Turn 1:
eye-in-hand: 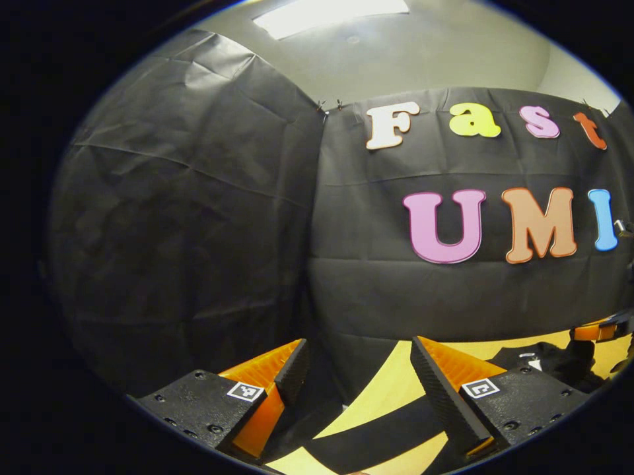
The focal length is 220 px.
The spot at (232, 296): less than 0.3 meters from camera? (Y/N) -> N.
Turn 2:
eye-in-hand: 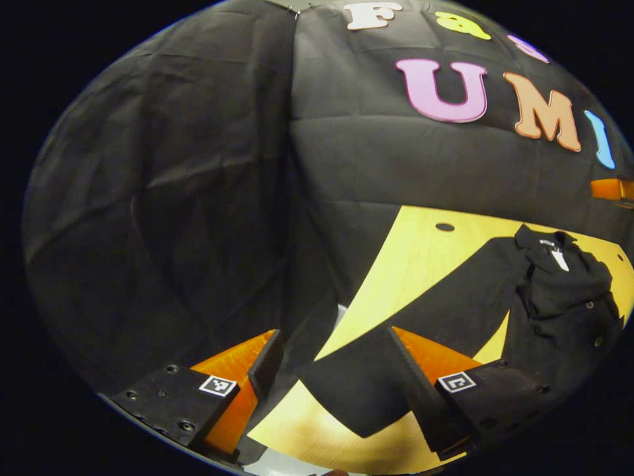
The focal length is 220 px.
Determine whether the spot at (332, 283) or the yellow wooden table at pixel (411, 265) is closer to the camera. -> The yellow wooden table at pixel (411, 265).
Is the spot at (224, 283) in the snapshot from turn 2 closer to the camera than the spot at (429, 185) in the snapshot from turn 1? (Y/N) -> Y.
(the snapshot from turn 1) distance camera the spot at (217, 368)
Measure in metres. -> Roughly 0.403 meters.
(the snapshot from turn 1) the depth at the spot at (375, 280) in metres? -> Roughly 0.760 meters.
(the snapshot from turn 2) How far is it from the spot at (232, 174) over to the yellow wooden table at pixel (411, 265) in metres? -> Roughly 0.464 meters.
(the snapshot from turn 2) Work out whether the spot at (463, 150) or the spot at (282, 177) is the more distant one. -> The spot at (282, 177).
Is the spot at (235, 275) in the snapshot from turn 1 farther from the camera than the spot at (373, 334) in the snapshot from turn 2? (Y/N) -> Y.
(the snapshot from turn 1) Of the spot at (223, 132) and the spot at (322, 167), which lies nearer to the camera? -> The spot at (223, 132).
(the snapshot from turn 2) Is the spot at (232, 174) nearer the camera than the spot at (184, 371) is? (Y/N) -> N.
